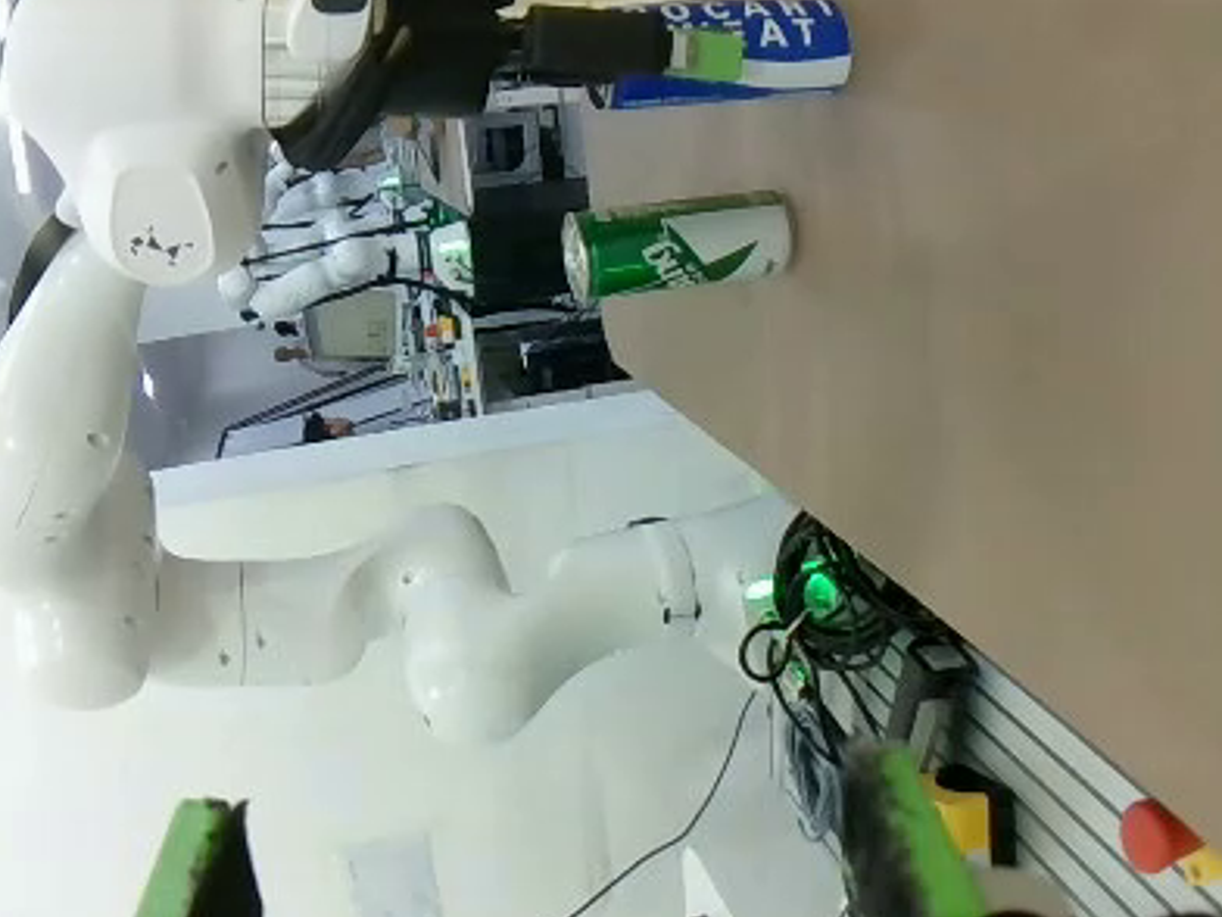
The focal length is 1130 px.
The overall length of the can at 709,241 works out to 13.5 cm.
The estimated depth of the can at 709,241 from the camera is 64.2 cm.
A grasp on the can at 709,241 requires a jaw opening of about 4.8 cm.
